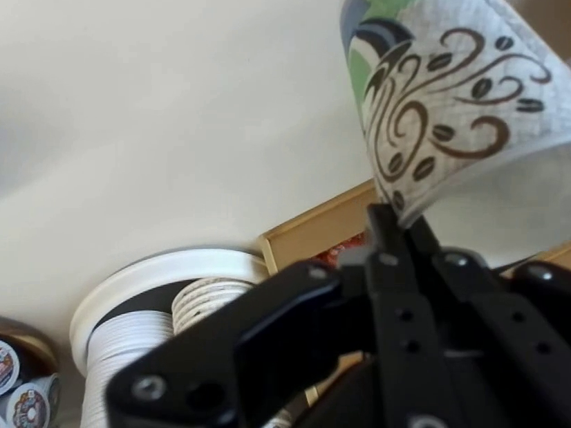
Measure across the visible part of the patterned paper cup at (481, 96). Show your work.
Actual span: about 6.5 cm
Opposite edges: (383, 200), (538, 37)
Span in the image = sqrt((538 - 383)^2 + (200 - 37)^2) = 225 px
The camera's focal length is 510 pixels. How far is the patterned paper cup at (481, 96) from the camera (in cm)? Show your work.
Distance = focal length * actual span / span in the image = 510 * 6.5 / 225 = 14.7 cm
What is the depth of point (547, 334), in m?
0.092
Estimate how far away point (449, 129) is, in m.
0.137
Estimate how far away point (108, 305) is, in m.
0.457
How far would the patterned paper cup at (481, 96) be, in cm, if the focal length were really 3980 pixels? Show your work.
Distance = focal length * actual span / span in the image = 3980 * 6.5 / 225 = 115.0 cm
